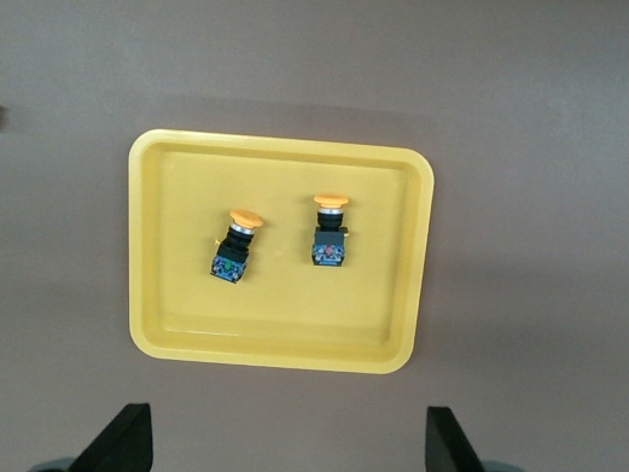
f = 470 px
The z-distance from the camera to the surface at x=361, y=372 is 56.7 centimeters.
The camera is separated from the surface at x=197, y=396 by 59.5 centimeters.
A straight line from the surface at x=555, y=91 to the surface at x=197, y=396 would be 56.8 centimeters long.
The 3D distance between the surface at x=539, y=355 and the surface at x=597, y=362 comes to 7.7 centimeters.
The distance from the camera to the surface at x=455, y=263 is 56.2 centimeters.
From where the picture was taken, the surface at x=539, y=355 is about 58.0 centimeters away.
